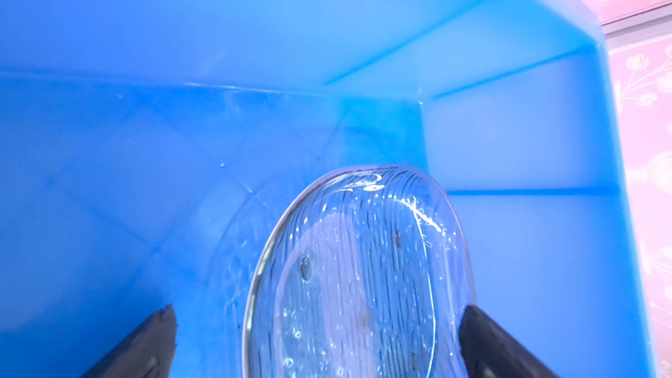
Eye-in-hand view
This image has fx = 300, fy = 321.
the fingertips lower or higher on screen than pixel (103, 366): Higher.
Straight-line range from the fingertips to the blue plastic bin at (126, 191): 7.5 cm.
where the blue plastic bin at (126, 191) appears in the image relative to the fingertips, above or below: Above.
